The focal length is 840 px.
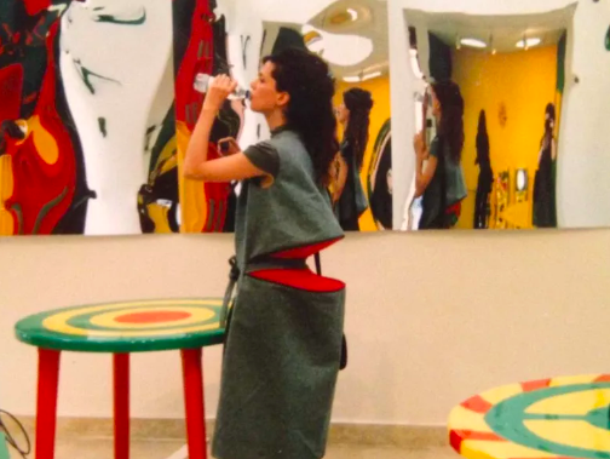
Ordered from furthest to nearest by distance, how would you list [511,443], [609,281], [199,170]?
[609,281] → [199,170] → [511,443]

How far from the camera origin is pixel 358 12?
2738 millimetres

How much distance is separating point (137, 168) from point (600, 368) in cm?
166

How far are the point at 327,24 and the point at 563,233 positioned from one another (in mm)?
1008

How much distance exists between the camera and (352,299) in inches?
111

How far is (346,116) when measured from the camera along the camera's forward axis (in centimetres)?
274

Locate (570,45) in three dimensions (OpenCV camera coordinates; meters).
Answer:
(0.82, -0.57, 2.64)

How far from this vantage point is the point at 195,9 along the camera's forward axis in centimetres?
282

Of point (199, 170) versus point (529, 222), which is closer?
point (199, 170)

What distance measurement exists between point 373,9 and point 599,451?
6.11 ft

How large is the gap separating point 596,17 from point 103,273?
1838 millimetres

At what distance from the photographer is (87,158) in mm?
2895

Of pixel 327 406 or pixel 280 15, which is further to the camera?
pixel 280 15

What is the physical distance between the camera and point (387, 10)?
8.95ft

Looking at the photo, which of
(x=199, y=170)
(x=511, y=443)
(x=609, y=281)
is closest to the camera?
(x=511, y=443)

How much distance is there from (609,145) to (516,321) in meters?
0.62

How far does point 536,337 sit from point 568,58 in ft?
2.89

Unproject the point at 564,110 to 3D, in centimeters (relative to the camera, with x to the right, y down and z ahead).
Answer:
(80, -37, 264)

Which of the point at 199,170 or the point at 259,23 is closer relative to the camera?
the point at 199,170

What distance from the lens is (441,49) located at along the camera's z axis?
270cm

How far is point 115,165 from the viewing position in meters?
2.89

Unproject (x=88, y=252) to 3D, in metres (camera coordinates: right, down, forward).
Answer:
(-0.77, 0.08, 2.99)

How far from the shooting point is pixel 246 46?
2.80m
